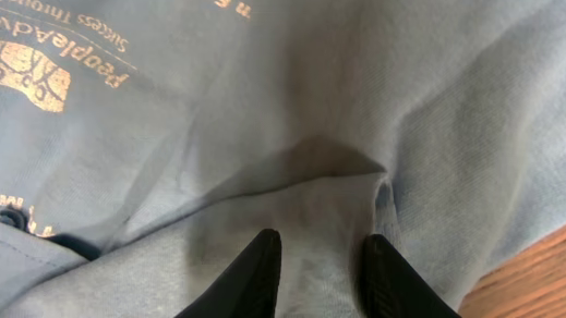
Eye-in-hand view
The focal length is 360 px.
From the fingertips, the distance to the T-shirt at pixel [330, 84] comes to 47 millimetres.
